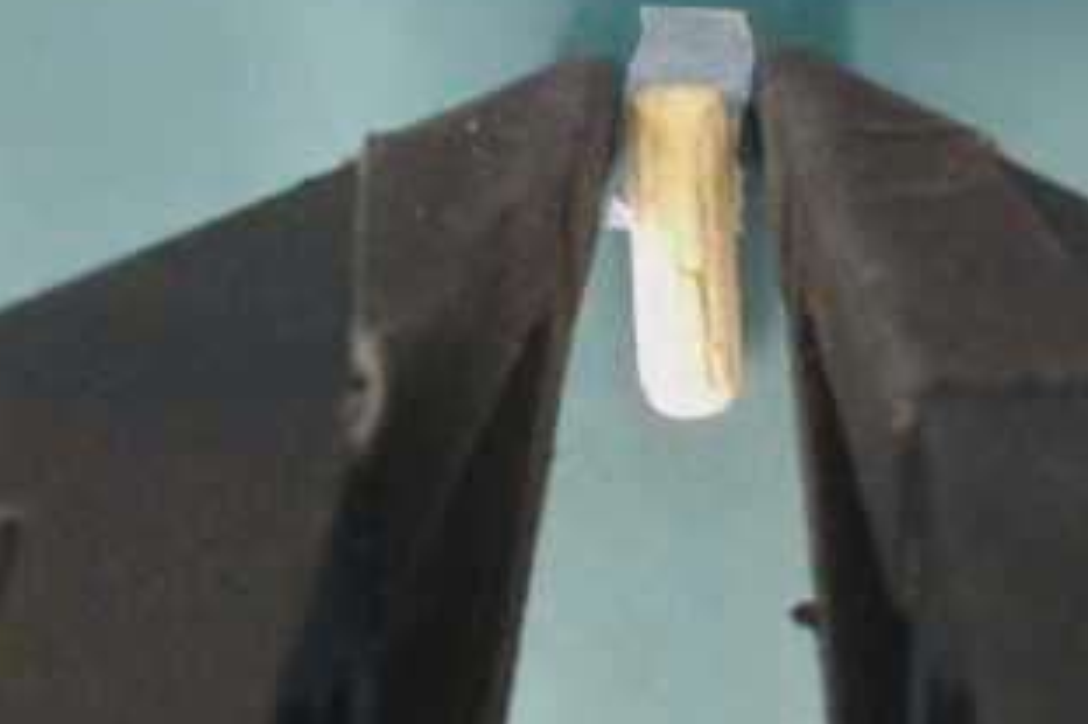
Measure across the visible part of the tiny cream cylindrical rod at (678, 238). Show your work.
True span ≈ 3.3 cm
Edge pixels: (672, 417), (687, 8)
Span in pixels = √((687 − 672)² + (417 − 8)²) = 409 px
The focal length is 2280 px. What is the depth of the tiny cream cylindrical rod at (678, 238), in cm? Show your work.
Depth = focal length × true span ÷ span in pixels = 2280 × 3.3 ÷ 409 = 18.4 cm
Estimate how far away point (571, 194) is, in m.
0.15
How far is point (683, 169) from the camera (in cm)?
17.8
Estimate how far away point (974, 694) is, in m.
0.08
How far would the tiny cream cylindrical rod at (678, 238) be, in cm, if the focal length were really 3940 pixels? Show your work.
Depth = focal length × true span ÷ span in pixels = 3940 × 3.3 ÷ 409 = 31.8 cm
